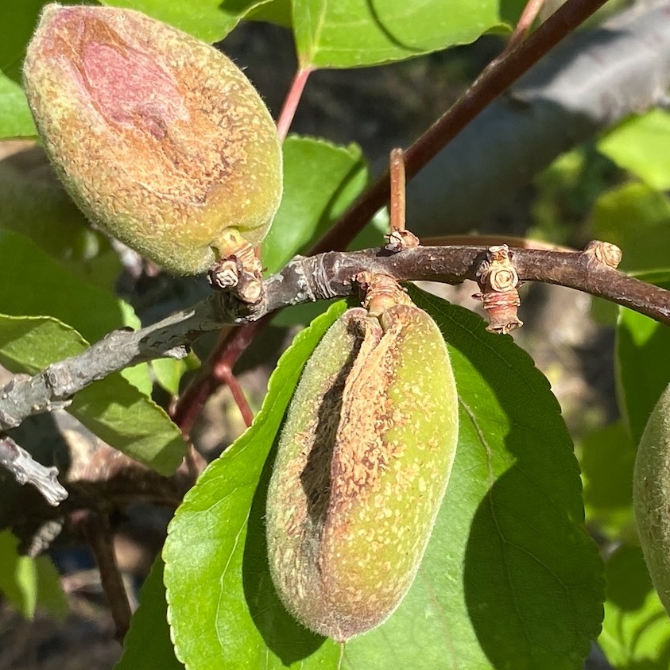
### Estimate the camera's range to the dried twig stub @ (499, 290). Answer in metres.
0.143 metres

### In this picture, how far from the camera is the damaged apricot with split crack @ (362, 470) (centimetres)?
13.8 centimetres

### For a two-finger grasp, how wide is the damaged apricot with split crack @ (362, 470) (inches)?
0.7 inches

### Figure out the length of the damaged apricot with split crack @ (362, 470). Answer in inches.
1.4 inches

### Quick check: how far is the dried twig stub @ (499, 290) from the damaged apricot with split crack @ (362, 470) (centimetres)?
2.3 centimetres

